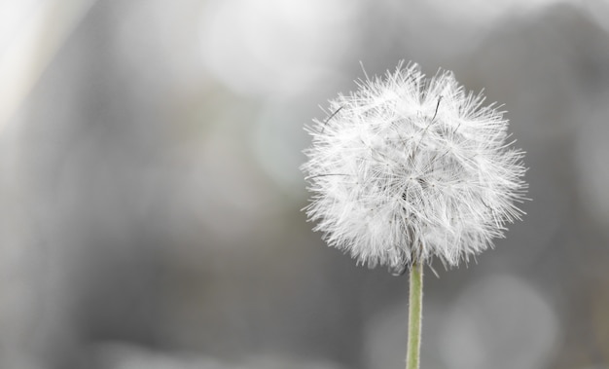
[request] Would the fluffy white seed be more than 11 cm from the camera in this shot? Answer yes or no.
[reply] Yes
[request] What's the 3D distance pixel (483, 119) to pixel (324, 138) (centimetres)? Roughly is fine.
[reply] 3 cm
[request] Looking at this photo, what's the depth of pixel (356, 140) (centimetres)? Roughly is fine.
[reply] 17 cm
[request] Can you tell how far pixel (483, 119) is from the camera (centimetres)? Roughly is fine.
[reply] 17 cm
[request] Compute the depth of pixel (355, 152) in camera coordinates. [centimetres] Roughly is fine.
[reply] 17 cm
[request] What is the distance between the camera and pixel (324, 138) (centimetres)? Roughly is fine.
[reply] 17 cm
